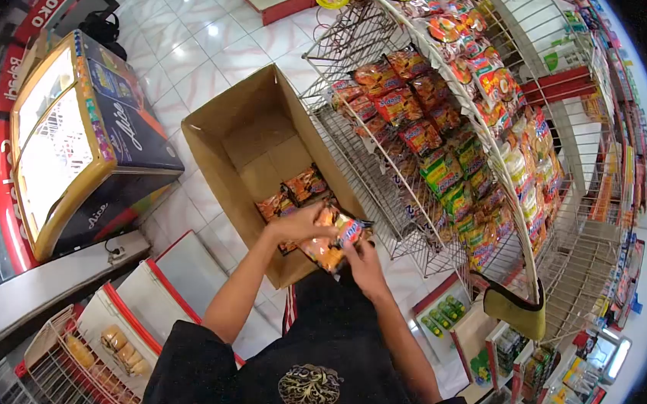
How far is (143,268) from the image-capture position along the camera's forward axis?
0.712 meters

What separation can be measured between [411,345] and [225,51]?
1707 mm

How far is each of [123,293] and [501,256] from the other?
149.7 cm

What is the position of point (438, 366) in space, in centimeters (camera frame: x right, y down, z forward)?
(110.1, 150.2, 160.3)

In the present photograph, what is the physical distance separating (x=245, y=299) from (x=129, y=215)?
3.286 ft

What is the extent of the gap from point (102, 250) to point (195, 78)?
1.160 meters

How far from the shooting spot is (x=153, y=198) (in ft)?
3.408

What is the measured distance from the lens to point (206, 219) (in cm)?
127.0

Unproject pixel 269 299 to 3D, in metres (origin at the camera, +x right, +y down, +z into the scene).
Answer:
(-0.319, 0.584, 1.306)

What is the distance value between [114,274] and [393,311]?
1196 millimetres

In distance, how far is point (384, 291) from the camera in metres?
0.424

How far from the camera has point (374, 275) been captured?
17.23 inches

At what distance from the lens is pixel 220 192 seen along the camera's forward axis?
0.554 meters

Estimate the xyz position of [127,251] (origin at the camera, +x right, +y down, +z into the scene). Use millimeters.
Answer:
(-1072, 256, 942)

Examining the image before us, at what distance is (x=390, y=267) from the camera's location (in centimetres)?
154.0

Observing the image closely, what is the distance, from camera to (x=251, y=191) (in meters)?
0.827

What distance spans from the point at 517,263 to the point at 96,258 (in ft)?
5.734

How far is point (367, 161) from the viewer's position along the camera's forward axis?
131.8 cm
